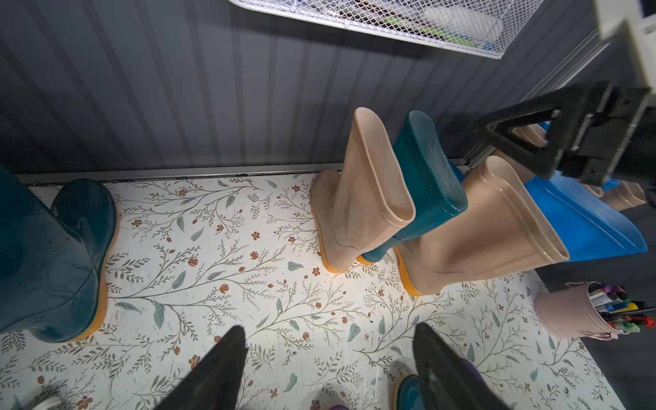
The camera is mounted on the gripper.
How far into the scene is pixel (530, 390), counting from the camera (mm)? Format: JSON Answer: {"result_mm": 459}
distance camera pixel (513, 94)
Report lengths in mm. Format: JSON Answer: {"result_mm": 619}
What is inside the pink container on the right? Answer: Several pens or markers are in the pink container.
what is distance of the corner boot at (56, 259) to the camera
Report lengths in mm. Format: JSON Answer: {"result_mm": 257}
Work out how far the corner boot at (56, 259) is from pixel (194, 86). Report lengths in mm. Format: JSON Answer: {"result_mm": 290}
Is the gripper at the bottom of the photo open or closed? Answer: The gripper is open, with a clear gap between its two dark fingers.
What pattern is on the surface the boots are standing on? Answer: It has a floral pattern of leafy branches and small reddish flowers on a white background.
